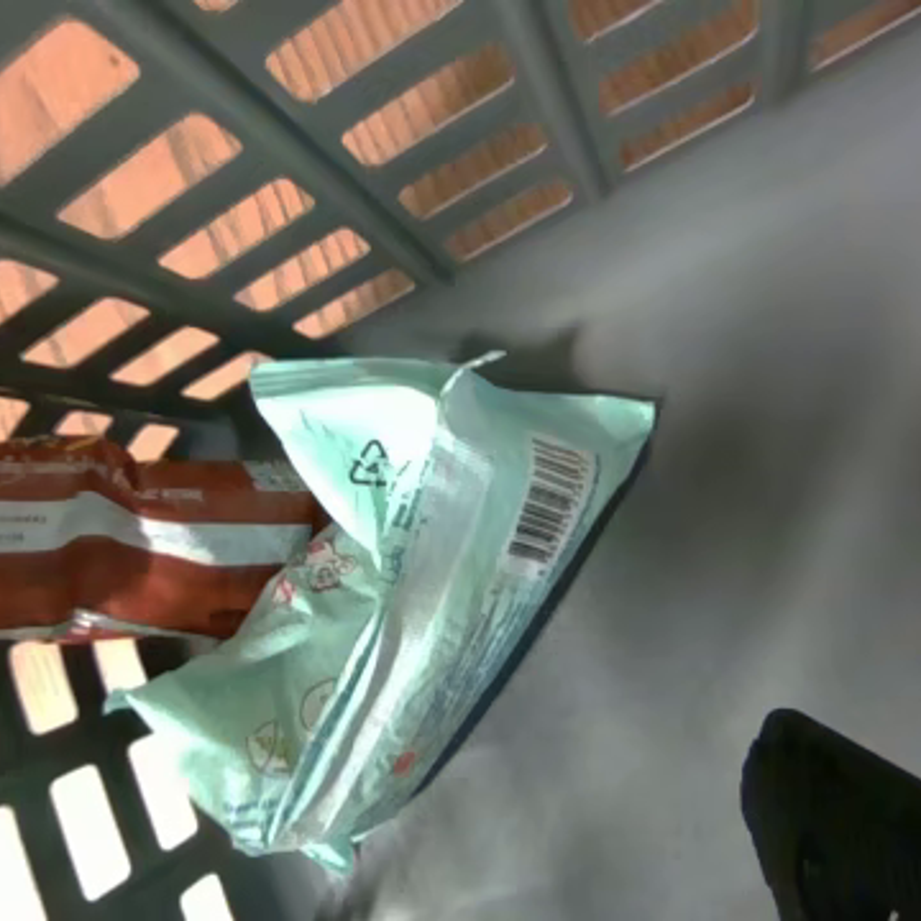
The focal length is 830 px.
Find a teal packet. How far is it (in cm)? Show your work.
Position in the image: (464, 472)
Endpoints: (205, 810), (474, 372)
Size in pixels = sqrt((474 - 205)^2 + (810 - 372)^2) = 514 px
Real size ≈ 10.0 cm
Depth = focal length * real size / size in pixels = 830 * 10.0 / 514 = 16.1 cm
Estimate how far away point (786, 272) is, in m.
0.169
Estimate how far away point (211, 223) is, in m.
0.131
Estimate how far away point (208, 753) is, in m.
0.156
